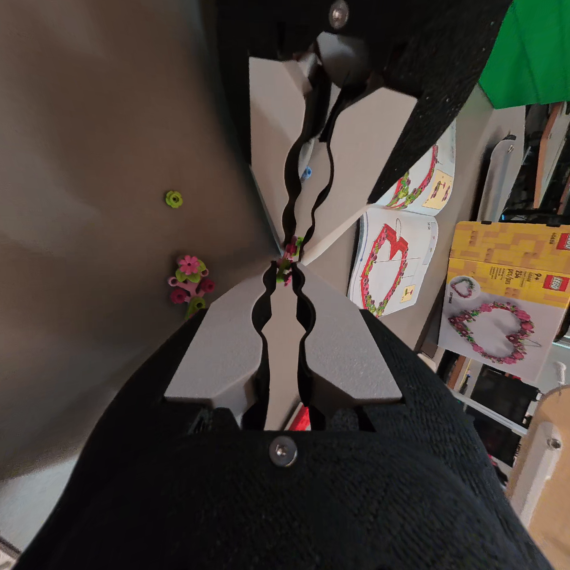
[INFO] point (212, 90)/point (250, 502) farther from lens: point (212, 90)
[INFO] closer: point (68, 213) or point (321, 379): point (321, 379)
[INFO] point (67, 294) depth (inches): 3.9
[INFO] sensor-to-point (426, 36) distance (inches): 2.8
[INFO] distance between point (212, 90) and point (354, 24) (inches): 2.9
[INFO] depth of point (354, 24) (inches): 2.9
